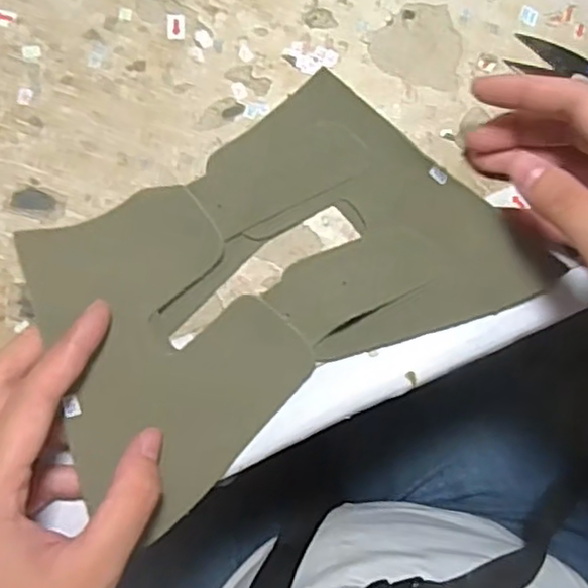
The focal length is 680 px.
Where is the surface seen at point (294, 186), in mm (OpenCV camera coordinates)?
(1, -47, 299)

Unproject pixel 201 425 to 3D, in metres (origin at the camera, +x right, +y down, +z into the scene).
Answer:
(-0.037, 0.054, 0.290)

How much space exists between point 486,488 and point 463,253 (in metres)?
0.228

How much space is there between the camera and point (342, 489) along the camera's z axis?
477 millimetres

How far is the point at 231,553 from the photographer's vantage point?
0.480 meters

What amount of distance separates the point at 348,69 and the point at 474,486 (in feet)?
0.955

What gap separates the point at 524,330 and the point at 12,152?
0.235 metres

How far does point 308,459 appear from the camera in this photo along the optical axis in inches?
19.20

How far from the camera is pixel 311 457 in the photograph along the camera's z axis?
1.599ft

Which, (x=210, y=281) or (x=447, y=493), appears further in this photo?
(x=447, y=493)

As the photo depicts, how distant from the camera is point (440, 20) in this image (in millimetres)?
309

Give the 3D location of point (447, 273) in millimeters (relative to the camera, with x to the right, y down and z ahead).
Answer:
(67, -9, 288)

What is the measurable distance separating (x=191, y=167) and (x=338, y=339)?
3.91 inches

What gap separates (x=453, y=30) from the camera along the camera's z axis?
309mm

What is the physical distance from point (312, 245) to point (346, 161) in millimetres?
40

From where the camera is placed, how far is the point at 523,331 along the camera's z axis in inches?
11.48

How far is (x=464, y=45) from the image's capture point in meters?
0.307

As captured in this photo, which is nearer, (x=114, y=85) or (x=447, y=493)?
(x=114, y=85)

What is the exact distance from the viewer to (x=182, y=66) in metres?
0.313

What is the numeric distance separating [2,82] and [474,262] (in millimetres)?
218
